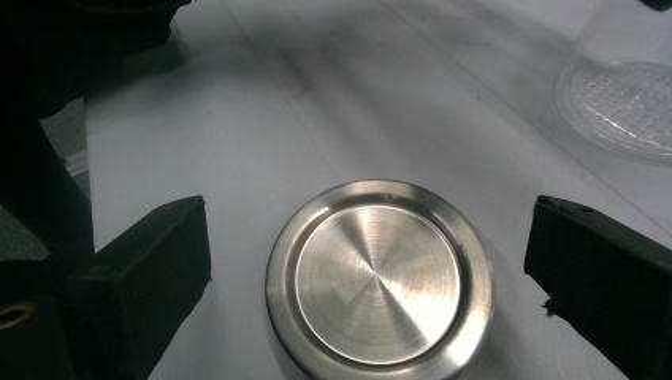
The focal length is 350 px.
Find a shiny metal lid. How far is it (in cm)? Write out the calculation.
Location: (379, 282)
Edges: (267, 279), (490, 279)
Apparent size = 490 - 267 = 223 px
Real size: about 7.1 cm
Distance from the camera = focal length * real size / apparent size = 350 * 7.1 / 223 = 11.1 cm
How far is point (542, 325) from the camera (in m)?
0.112
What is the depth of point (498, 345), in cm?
11.1
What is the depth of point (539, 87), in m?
0.171
